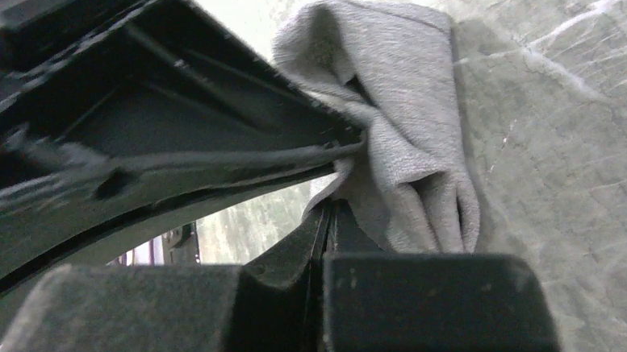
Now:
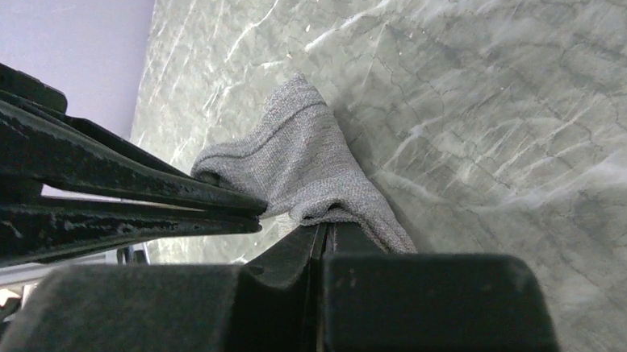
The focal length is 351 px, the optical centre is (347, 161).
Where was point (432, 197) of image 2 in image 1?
[588, 93]
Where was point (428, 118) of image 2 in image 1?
out of view
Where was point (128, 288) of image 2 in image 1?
on the gripper
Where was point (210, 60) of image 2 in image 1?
out of view
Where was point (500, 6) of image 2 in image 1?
out of view
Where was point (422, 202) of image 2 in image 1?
[571, 96]
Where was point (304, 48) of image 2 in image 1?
out of view
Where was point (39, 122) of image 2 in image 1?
moved
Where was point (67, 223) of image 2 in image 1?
moved
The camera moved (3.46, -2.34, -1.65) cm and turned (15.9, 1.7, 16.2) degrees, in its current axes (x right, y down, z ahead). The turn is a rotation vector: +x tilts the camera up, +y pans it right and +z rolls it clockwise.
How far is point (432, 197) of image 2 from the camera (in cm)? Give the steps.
Same point in image 1: (588, 93)
Lens distortion: small
With the camera's turn undone = (588, 93) rotated by (-15.9, -1.7, -16.2) degrees = (551, 131)
Disparity in x = 551 - 432 = 119 px
Pixels from centre = 551 - 347 = 204 px
Depth = (focal length * move right - pixels from centre * move ahead) / disparity = (351 * 3.46 - 204 * (-1.65)) / 119 = (1214.46 - (-336.6)) / 119 = 1551.06 / 119 = 13.0 cm
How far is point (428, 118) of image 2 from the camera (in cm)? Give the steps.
Same point in image 1: out of view, so can't triangulate
Estimated depth ≈ 12.9 cm
